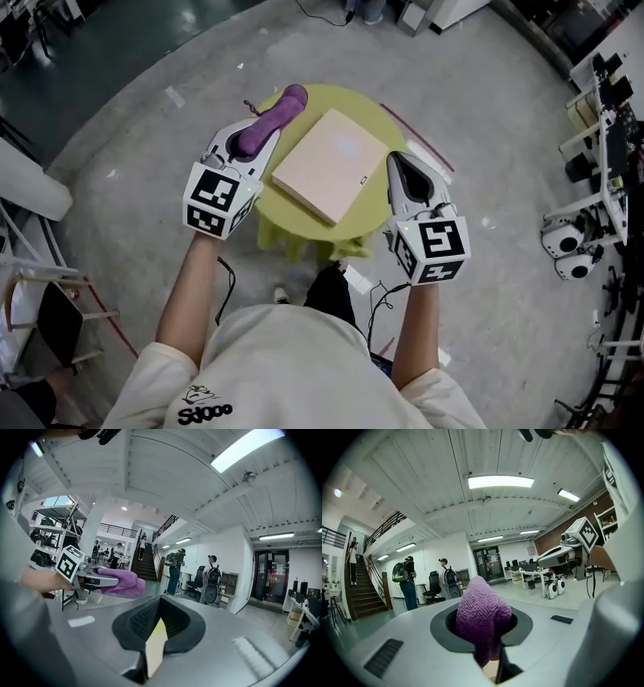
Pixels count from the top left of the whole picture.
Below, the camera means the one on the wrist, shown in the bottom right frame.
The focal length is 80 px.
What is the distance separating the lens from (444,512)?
1.627m

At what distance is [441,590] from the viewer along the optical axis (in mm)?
2502

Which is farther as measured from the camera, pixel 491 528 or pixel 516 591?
pixel 491 528

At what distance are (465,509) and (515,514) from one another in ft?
6.272

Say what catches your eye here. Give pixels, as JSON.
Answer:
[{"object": "cloth", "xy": [481, 619]}, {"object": "staircase", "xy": [359, 592]}]

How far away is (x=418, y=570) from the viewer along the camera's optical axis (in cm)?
264.2

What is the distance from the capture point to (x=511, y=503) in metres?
1.653

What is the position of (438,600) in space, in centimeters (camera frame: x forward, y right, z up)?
(229.0, -153.2, -152.9)

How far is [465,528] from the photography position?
2898 millimetres

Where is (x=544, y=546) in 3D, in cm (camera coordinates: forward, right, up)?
(421.9, 433.8, 80.2)

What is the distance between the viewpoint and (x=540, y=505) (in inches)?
67.99

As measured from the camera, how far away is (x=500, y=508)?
2064mm

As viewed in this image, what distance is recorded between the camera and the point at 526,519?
280.9cm

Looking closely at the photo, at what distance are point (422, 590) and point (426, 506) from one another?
8.552ft

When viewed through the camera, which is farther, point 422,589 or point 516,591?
point 516,591

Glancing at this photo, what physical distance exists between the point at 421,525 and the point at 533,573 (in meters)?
3.555

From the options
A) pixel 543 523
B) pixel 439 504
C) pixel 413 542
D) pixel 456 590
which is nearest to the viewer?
pixel 439 504

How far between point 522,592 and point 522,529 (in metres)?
3.155
